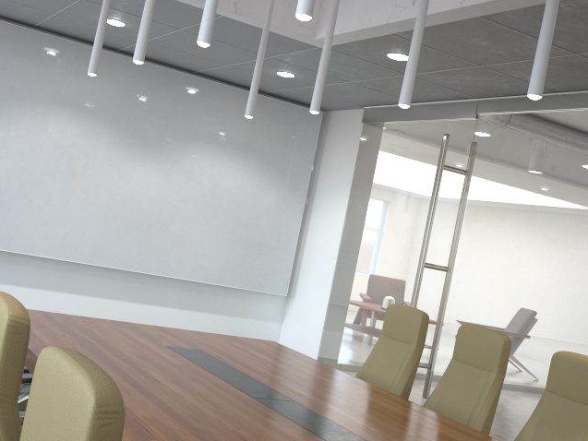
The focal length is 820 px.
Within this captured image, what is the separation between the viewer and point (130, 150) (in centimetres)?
953

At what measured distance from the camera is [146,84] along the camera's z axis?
376 inches

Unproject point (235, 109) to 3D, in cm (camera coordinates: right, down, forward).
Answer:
(-73, -139, 1018)

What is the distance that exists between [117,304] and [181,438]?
6.89 metres

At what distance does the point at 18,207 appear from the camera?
892 cm

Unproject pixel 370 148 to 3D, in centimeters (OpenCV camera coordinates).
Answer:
(92, -87, 998)

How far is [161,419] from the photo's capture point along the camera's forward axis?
3.37 meters

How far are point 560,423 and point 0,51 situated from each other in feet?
22.3

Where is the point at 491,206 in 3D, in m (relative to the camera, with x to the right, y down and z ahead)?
(1.91, -0.14, 8.11)

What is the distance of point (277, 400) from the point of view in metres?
4.26

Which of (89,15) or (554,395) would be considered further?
(89,15)

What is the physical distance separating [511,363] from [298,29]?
11.6 feet

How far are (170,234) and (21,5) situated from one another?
126 inches

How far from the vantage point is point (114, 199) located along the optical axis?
948 cm

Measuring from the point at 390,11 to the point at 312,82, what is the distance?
2.98m

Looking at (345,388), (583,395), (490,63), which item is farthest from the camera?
(490,63)

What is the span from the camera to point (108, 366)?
4207 mm

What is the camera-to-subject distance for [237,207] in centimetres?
1031

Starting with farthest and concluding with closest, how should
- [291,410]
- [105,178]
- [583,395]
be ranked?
[105,178] > [583,395] > [291,410]

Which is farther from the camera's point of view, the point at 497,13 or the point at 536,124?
the point at 536,124

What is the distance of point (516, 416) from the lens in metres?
7.39

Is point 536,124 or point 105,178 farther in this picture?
point 105,178

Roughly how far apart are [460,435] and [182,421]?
1659 millimetres
